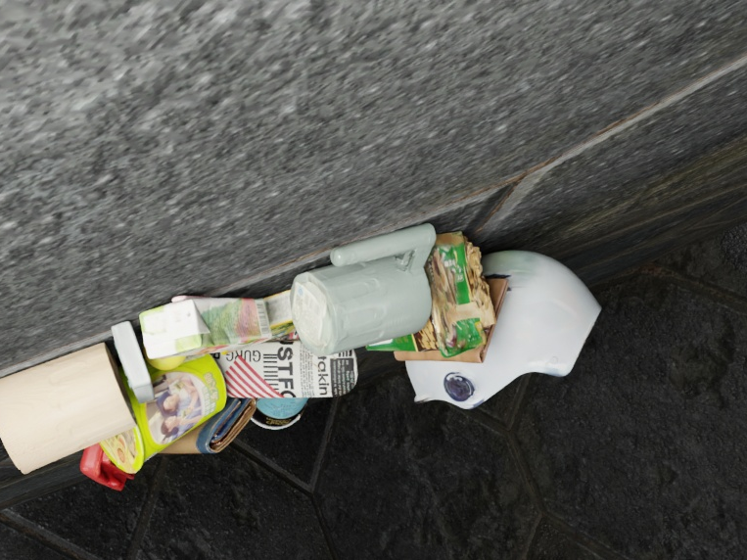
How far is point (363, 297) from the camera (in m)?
0.763
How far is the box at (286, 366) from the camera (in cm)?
97.9
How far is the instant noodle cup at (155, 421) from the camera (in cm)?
93.5
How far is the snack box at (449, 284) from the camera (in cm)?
91.2
